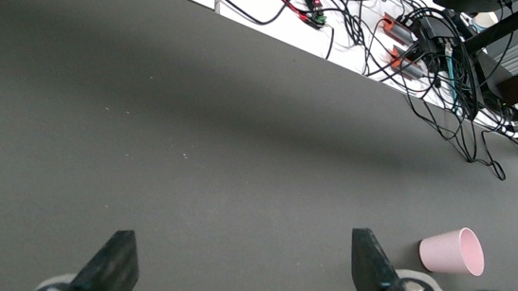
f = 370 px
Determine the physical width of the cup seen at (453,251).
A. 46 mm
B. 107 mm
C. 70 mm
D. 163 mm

C.

